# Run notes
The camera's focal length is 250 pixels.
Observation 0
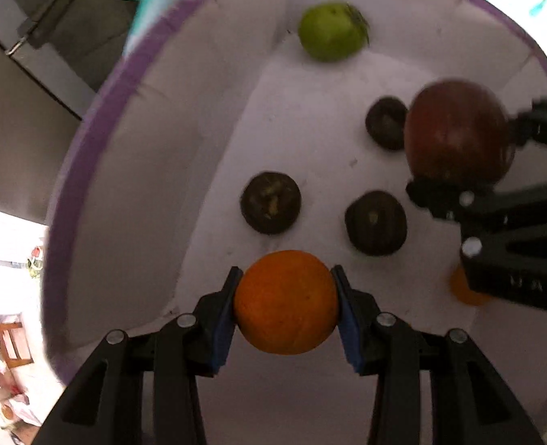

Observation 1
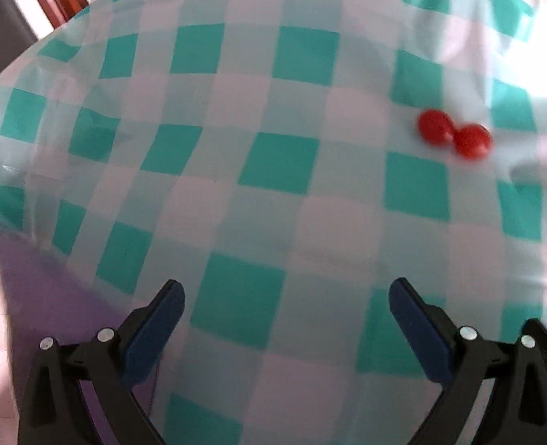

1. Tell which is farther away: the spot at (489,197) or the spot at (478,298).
The spot at (489,197)
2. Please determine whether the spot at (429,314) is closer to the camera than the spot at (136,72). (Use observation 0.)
No
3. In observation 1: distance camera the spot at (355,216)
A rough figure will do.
Around 0.17 m
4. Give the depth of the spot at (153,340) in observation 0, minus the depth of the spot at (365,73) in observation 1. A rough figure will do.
-0.11 m
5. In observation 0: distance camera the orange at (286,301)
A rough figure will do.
Around 0.09 m
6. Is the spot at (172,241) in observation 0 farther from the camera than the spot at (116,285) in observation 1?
No
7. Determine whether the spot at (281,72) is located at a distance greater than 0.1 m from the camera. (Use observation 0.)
Yes
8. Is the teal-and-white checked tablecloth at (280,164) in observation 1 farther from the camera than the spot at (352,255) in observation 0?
Yes
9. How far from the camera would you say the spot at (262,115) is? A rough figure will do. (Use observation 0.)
Around 0.19 m
